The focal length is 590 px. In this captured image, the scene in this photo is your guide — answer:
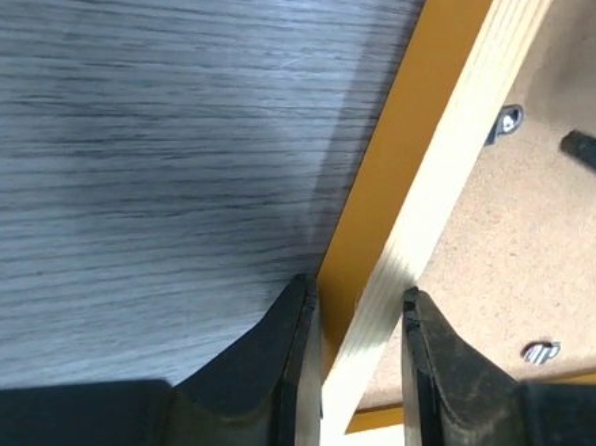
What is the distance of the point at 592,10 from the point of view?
13.4 cm

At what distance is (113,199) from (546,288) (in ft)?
0.454

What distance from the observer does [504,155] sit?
14.7 centimetres

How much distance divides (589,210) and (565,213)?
0.037 ft

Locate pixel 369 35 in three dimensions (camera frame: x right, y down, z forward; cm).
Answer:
(1.5, -3.8, 11.9)

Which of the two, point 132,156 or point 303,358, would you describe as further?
point 132,156

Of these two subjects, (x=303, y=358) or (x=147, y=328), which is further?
(x=147, y=328)

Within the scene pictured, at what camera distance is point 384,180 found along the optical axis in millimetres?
126

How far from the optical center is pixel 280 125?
0.405ft

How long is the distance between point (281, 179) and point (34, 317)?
0.058 meters

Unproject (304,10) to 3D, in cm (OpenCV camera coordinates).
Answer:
(0.2, -4.0, 11.1)

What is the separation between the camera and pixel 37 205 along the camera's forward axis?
4.48 inches

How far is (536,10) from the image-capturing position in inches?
4.38

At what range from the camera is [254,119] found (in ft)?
0.396

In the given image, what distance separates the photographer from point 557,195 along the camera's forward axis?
0.163 meters

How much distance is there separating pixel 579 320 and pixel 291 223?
130 mm

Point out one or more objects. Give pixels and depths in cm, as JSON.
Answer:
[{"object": "pale wood rail", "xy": [481, 73], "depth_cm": 11.3}]
